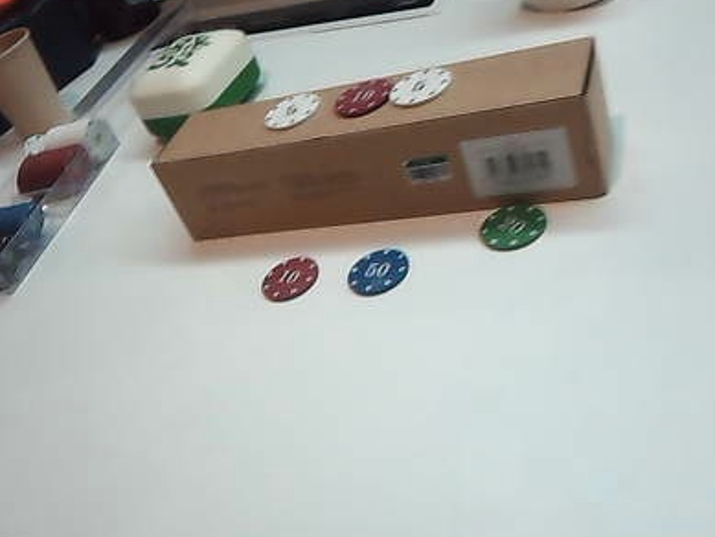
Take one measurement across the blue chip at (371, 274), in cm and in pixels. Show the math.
Actual size ≈ 3.8 cm
Opposite edges: (349, 286), (407, 257)
Size in pixels = √((407 − 349)² + (286 − 257)²) = 65 px
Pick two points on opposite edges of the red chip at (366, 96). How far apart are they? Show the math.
Actual size ≈ 3.6 cm
Opposite edges: (335, 109), (390, 87)
Size in pixels = √((390 − 335)² + (109 − 87)²) = 59 px
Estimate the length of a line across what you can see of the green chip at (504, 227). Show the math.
Actual size ≈ 3.7 cm
Opposite edges: (480, 227), (544, 227)
Size in pixels = 544 − 480 = 64 px
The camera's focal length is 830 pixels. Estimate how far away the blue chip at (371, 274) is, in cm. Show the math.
Depth = focal length × actual size ÷ size in pixels = 830 × 3.8 ÷ 65 = 48.5 cm
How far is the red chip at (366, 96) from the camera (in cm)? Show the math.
Depth = focal length × actual size ÷ size in pixels = 830 × 3.6 ÷ 59 = 50.6 cm
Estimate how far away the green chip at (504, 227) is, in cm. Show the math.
Depth = focal length × actual size ÷ size in pixels = 830 × 3.7 ÷ 64 = 48.0 cm
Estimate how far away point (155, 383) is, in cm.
49.8
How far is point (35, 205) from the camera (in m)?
0.675
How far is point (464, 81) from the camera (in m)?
0.492
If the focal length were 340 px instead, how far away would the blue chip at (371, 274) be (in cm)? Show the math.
Depth = focal length × actual size ÷ size in pixels = 340 × 3.8 ÷ 65 = 19.9 cm
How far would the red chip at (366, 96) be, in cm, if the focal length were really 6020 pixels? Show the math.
Depth = focal length × actual size ÷ size in pixels = 6020 × 3.6 ÷ 59 = 367.3 cm
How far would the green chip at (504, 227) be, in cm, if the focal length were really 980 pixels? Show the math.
Depth = focal length × actual size ÷ size in pixels = 980 × 3.7 ÷ 64 = 56.7 cm
